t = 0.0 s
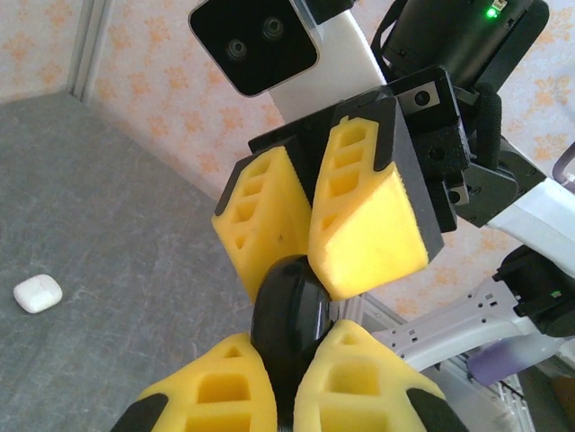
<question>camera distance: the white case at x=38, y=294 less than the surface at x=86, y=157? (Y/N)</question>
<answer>Y</answer>
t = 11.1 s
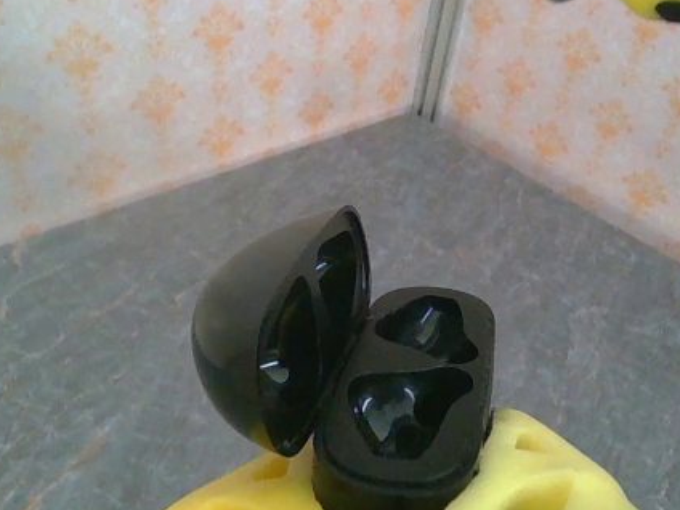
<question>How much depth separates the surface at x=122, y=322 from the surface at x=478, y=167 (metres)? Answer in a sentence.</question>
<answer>Seen from the camera, the surface at x=478, y=167 lies further off than the surface at x=122, y=322 by about 0.268 m.</answer>
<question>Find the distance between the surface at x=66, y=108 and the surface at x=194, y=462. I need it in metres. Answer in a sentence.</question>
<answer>Measured point to point, the surface at x=66, y=108 and the surface at x=194, y=462 are 0.345 m apart.</answer>
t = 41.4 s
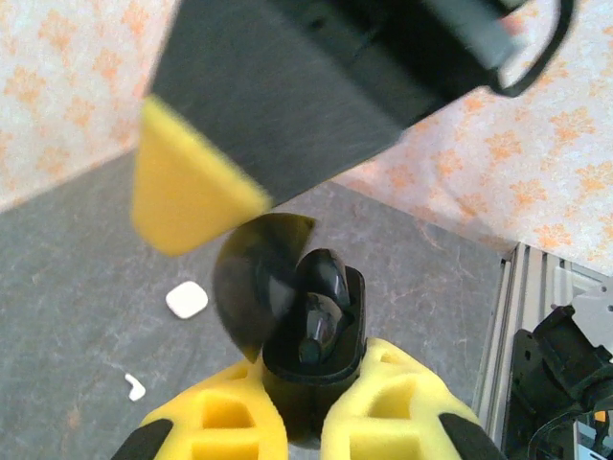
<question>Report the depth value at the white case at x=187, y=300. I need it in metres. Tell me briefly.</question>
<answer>The white case at x=187, y=300 sits 0.475 m from the camera.</answer>
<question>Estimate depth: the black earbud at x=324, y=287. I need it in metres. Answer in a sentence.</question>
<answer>The camera is separated from the black earbud at x=324, y=287 by 0.086 m.</answer>
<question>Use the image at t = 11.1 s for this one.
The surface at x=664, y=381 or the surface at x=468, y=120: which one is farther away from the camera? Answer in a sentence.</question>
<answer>Depth comparison of the surface at x=664, y=381 and the surface at x=468, y=120: the farther is the surface at x=468, y=120.</answer>
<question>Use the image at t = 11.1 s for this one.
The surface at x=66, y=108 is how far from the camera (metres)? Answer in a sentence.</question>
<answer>In camera coordinates, the surface at x=66, y=108 has a depth of 0.585 m.</answer>
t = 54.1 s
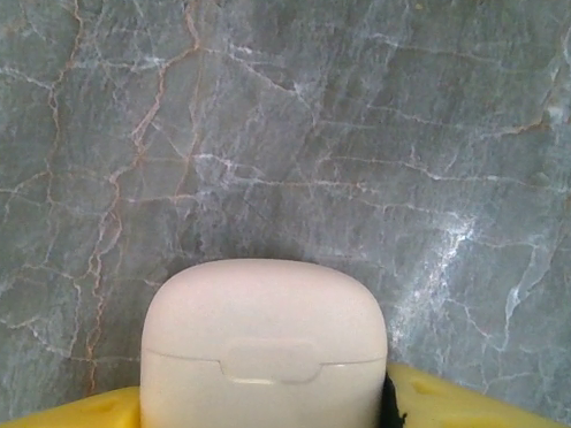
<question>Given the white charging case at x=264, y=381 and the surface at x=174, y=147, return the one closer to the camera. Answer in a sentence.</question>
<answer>Of the white charging case at x=264, y=381 and the surface at x=174, y=147, the shallower in depth is the white charging case at x=264, y=381.</answer>
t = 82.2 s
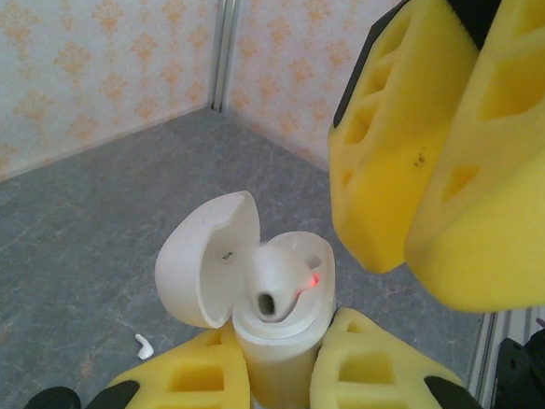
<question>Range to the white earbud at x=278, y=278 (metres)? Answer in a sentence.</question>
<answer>The distance from the camera to the white earbud at x=278, y=278 comes out to 0.074 m.</answer>
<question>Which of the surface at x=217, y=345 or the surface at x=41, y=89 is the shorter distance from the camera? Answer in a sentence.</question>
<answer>Of the surface at x=217, y=345 and the surface at x=41, y=89, the one in front from the camera's view is the surface at x=217, y=345.</answer>
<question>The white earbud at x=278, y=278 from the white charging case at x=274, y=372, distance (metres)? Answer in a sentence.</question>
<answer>The distance from the white earbud at x=278, y=278 to the white charging case at x=274, y=372 is 0.019 m.</answer>
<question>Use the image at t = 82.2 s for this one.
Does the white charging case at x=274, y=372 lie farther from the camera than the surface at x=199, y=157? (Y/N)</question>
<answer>N</answer>
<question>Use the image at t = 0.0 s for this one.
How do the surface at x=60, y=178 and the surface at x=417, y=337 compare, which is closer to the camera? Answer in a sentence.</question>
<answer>In the comparison between the surface at x=60, y=178 and the surface at x=417, y=337, the closer to the camera is the surface at x=417, y=337.</answer>
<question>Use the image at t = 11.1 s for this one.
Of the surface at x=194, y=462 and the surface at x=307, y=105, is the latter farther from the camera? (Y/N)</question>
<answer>Y</answer>
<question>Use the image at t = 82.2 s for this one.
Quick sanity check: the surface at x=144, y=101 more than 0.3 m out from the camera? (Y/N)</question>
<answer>Y</answer>
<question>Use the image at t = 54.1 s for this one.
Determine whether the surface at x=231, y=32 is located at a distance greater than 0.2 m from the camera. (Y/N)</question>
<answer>N</answer>
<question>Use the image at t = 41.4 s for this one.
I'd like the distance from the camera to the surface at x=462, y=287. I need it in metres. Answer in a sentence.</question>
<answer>The distance from the camera to the surface at x=462, y=287 is 0.580 m.</answer>
